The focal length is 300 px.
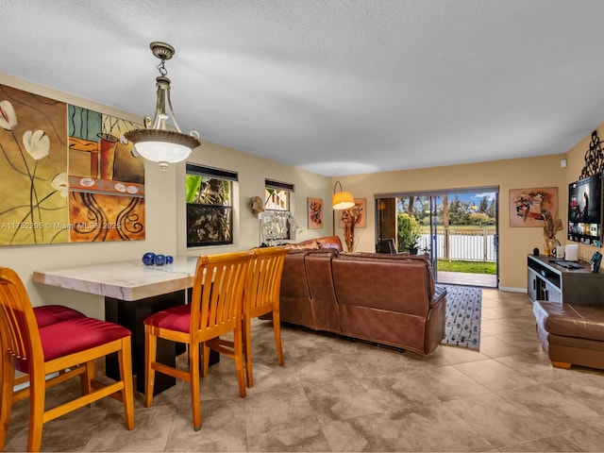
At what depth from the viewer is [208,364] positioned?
97.3 inches

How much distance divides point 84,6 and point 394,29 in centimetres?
173

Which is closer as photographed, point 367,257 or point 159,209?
point 367,257

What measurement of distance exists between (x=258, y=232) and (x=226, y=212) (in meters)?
0.65

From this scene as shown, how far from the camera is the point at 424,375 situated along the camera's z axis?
2385mm

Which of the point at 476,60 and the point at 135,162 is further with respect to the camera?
the point at 135,162

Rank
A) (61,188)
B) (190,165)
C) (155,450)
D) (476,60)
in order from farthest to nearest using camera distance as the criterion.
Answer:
(190,165)
(61,188)
(476,60)
(155,450)

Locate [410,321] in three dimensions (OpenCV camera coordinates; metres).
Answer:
(0.95, 0.84, 2.67)

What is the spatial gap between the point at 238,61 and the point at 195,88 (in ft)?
2.03

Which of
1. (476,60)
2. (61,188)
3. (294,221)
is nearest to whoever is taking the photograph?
(476,60)

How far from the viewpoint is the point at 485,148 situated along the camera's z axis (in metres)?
4.64

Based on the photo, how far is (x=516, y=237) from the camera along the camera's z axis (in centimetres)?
539

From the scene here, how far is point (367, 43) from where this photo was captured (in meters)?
1.97

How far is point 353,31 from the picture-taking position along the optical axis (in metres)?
1.84

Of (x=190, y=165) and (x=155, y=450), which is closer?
(x=155, y=450)

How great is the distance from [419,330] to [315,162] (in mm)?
3773

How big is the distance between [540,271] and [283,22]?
4629mm

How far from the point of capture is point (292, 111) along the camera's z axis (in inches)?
124

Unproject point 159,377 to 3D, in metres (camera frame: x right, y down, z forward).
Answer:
(-1.02, 1.08, 2.17)

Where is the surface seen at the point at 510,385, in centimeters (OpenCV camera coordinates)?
(152, 116, 221)

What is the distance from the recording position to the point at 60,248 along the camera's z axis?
2.59 meters

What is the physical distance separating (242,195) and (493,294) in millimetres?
4523

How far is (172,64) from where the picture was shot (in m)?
2.20
